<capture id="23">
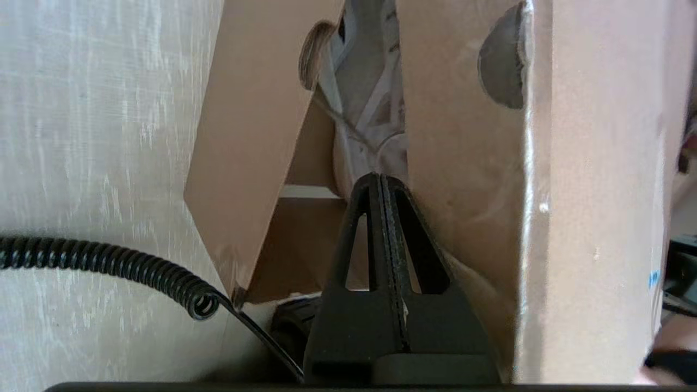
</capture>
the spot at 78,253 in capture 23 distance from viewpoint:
24.2 cm
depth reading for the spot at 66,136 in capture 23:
23.2 cm
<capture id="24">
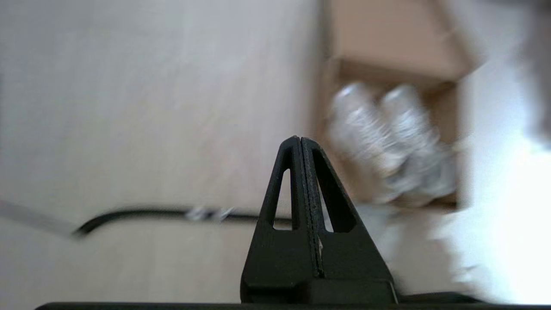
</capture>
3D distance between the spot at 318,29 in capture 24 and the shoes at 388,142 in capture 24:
35.2 cm
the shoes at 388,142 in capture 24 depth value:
64.9 cm
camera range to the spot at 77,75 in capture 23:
21.9 cm
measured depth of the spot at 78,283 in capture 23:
29.0 cm
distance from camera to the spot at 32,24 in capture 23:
19.8 cm
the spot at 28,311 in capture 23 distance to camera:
27.8 cm
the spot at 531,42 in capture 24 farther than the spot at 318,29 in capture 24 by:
12.8 cm
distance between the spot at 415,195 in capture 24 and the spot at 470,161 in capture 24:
26.5 cm
